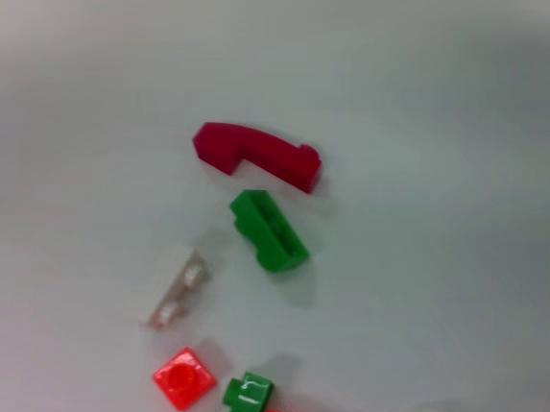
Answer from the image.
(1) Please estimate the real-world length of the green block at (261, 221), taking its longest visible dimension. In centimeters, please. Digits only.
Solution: 3.3
